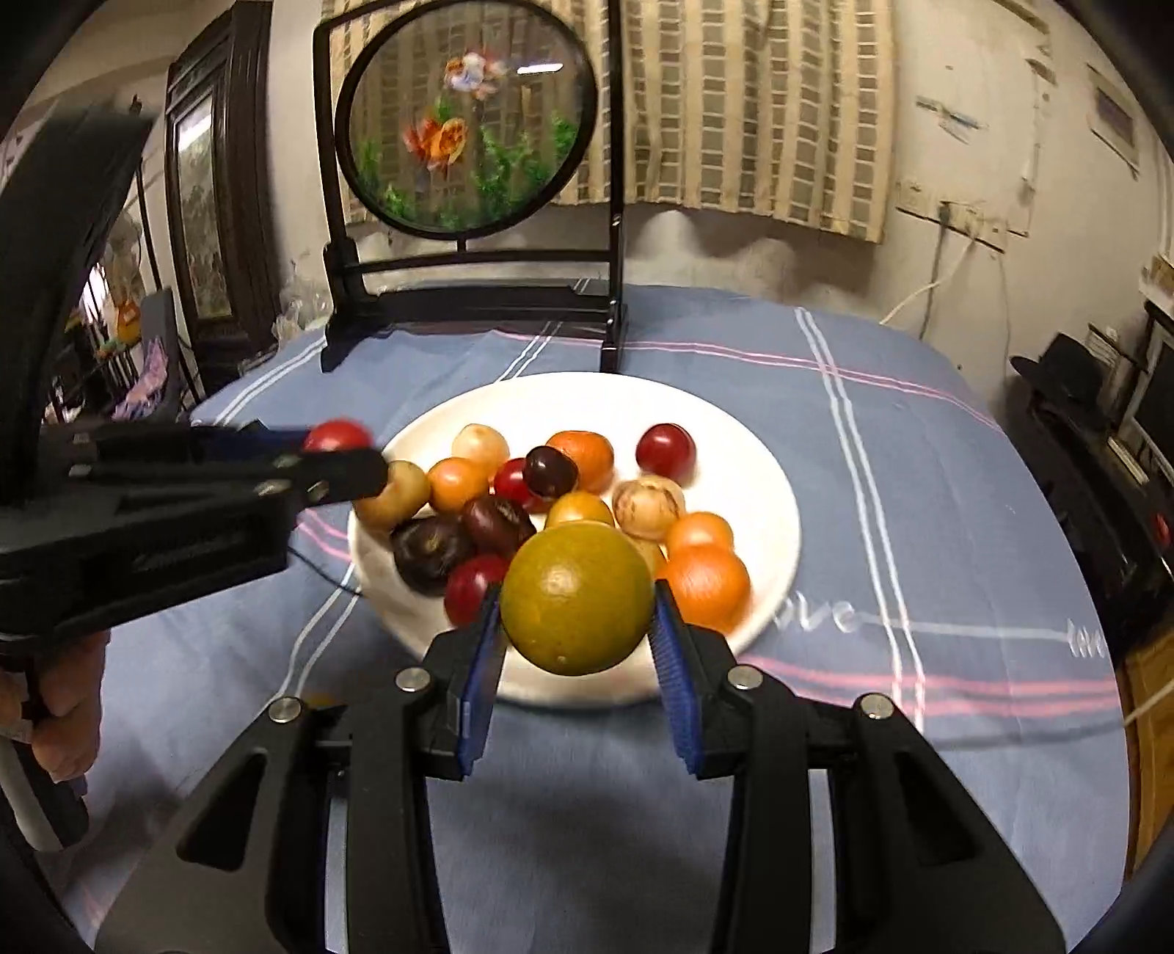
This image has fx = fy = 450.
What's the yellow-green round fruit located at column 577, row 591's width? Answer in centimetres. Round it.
4
